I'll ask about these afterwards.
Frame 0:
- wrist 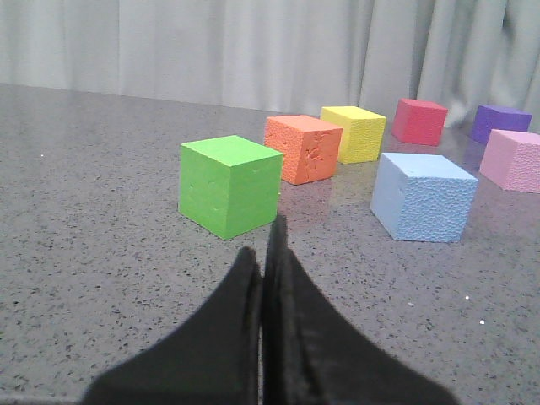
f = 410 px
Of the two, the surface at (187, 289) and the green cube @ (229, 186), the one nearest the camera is the surface at (187, 289).
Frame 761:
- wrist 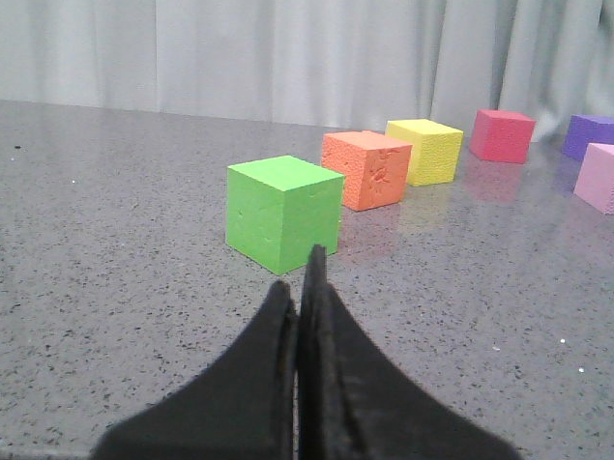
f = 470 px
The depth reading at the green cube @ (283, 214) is 12.0 inches.
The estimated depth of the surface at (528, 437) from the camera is 8.4 inches.
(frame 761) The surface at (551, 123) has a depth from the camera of 30.6 inches.
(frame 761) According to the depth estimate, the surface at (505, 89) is 29.5 inches from the camera.
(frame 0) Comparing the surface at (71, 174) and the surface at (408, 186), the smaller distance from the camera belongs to the surface at (408, 186).
